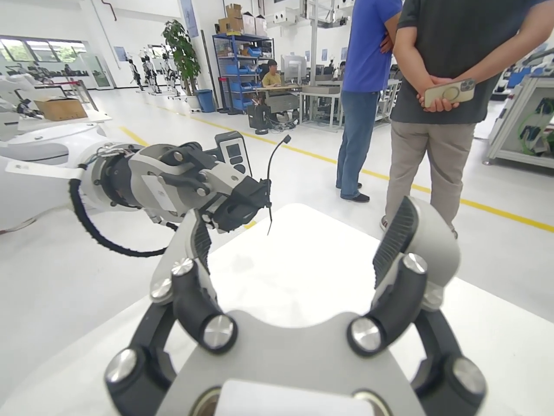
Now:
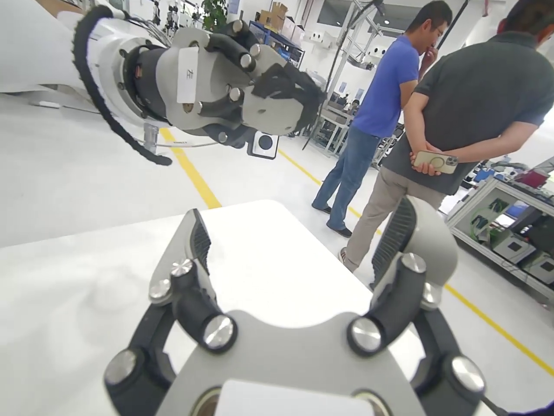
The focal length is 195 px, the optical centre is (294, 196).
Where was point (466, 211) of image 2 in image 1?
[508, 127]
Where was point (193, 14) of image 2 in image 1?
[163, 55]
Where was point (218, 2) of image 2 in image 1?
[179, 33]
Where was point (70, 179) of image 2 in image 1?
[126, 243]
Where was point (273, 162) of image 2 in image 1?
[284, 160]
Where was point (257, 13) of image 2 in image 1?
[216, 24]
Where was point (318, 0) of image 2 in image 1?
out of view
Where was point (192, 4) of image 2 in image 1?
[158, 46]
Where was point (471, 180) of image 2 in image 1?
[504, 89]
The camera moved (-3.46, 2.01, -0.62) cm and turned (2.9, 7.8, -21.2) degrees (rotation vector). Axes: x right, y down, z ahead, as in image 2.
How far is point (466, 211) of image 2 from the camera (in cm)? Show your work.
In image 1: (508, 127)
Lens distortion: small
Without the rotation = (508, 127) rotated by (-2.9, -7.8, 21.2) degrees = (463, 212)
Parallax in x = 463 - 466 = -3 px, too small to triangulate
Depth ≈ 252.3 cm
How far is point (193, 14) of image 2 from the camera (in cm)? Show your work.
In image 1: (163, 55)
Lens distortion: small
Without the rotation = (163, 55) rotated by (-2.9, -7.8, 21.2) degrees = (192, 15)
Parallax in x = 192 - 193 = -1 px, too small to triangulate
Depth ≈ 499.1 cm
